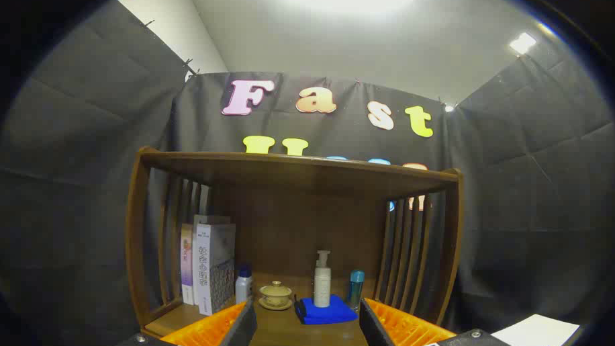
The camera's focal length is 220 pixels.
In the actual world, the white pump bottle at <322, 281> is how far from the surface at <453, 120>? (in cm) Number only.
136.9
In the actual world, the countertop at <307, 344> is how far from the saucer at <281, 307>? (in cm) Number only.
16.3
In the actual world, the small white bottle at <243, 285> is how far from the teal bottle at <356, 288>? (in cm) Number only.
28.4
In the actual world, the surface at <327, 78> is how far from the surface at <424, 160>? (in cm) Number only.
86.5
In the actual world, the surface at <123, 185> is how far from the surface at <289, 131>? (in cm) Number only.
88.0
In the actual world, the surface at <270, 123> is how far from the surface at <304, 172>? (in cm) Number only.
87.9
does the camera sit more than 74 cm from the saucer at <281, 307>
no
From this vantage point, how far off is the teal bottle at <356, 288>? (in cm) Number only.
47.4
